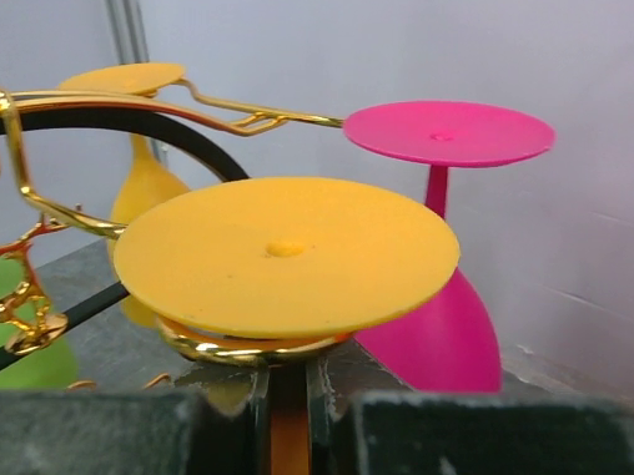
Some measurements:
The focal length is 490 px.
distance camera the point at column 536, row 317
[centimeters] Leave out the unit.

40.0

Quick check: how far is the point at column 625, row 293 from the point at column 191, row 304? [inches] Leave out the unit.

13.9

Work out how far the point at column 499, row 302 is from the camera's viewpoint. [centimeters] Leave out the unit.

41.9

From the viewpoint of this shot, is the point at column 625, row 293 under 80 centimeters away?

Yes

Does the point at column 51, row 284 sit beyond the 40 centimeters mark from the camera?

Yes

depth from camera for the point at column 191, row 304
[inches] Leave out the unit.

3.5

